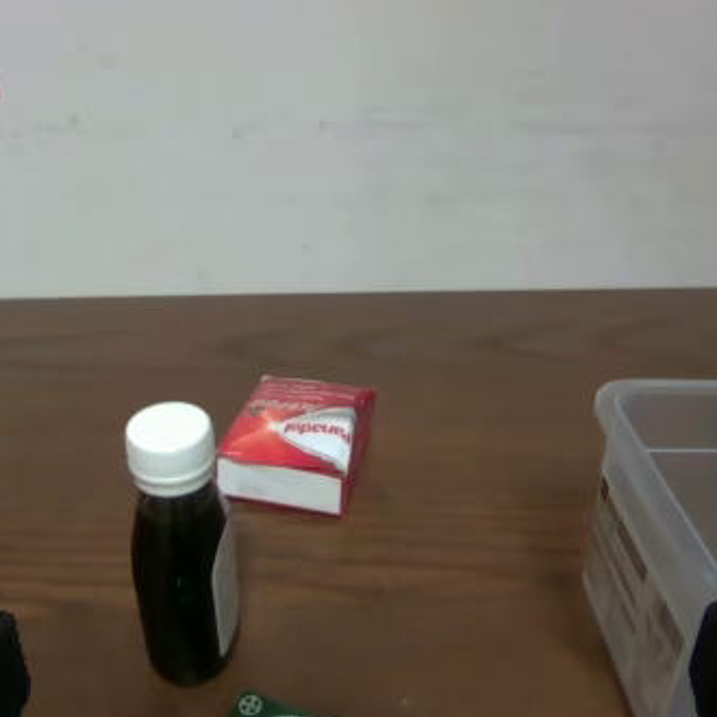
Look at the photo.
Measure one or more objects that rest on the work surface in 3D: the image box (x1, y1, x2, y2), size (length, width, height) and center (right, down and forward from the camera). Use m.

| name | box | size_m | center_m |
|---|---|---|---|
| dark bottle with white cap | [126, 402, 239, 684] | [0.032, 0.031, 0.114] | [-0.064, 0.077, 0.260] |

